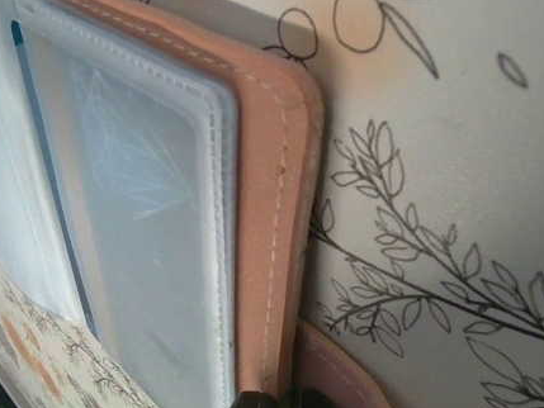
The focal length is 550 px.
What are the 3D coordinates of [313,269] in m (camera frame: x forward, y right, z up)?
(0.079, 0.006, -0.009)

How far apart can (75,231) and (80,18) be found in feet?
0.169

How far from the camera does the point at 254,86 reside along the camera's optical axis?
65mm

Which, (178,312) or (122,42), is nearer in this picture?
(122,42)

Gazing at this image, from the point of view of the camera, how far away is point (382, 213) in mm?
64

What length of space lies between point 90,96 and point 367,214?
0.166ft

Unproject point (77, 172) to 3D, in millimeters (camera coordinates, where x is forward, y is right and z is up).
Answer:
(106, -37, 6)

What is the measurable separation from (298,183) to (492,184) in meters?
0.023

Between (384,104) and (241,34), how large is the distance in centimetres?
2.3

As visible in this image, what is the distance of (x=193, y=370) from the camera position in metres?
0.105

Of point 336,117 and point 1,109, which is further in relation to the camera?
point 1,109

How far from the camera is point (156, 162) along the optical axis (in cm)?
8.3

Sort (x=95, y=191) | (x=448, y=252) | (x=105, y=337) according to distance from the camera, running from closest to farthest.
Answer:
1. (x=448, y=252)
2. (x=95, y=191)
3. (x=105, y=337)

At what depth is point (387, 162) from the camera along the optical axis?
0.061 metres

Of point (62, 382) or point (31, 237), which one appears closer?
point (31, 237)

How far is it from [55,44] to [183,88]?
35mm

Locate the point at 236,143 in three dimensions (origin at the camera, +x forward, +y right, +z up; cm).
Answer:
(7.1, -0.5, 0.8)

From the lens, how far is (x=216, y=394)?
0.102 metres

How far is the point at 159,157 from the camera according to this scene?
0.081m

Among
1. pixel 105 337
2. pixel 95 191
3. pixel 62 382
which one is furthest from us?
pixel 62 382

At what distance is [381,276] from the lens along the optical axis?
0.069 meters

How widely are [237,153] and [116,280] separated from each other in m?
0.057

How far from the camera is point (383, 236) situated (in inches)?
2.59
